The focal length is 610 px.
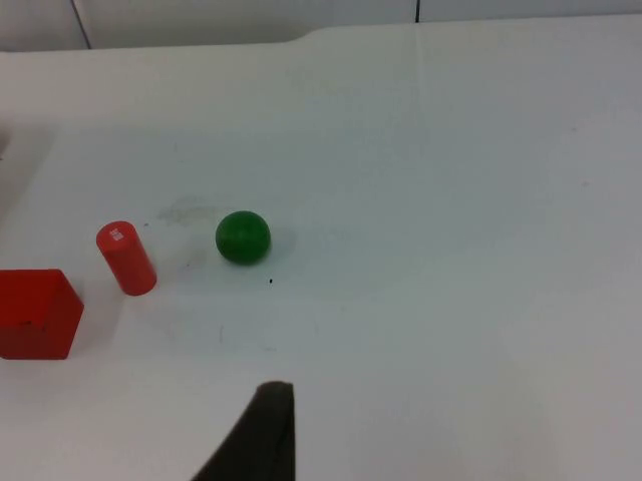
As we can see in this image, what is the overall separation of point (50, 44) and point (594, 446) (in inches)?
29.16

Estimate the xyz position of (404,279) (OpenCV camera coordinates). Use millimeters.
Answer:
(68, 17, 485)

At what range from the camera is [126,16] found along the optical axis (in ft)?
2.420

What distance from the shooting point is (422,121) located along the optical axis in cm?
61.4

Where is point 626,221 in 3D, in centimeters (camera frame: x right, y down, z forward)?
(25.4, -3.0, 51.1)

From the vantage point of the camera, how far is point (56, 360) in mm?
454

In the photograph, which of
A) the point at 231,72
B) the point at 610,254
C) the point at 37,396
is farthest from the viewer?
the point at 231,72

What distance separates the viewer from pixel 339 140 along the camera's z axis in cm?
60.3

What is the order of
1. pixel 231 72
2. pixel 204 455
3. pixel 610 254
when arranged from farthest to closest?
1. pixel 231 72
2. pixel 610 254
3. pixel 204 455

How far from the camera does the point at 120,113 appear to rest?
651mm

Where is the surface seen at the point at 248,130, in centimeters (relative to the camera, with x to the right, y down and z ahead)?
(-7.2, -12.9, 62.0)

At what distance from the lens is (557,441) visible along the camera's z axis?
391mm

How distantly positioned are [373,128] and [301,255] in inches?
7.01

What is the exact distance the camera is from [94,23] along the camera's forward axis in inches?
29.30

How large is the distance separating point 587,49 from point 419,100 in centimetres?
20.6

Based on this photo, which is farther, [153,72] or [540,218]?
[153,72]

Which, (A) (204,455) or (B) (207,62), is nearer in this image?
(A) (204,455)

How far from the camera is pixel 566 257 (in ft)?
1.607

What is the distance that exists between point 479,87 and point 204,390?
42.8 cm

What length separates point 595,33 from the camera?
0.700 metres

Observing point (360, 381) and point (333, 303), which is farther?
point (333, 303)

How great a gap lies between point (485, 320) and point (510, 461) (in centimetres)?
10.8

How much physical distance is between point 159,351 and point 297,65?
38.5 centimetres
